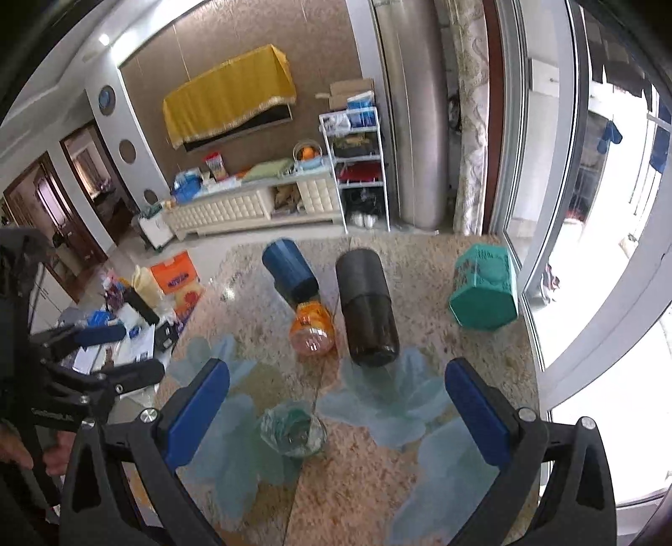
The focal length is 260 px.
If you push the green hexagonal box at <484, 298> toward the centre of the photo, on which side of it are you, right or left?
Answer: Right.
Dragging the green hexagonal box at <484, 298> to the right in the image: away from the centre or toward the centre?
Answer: Away from the centre.
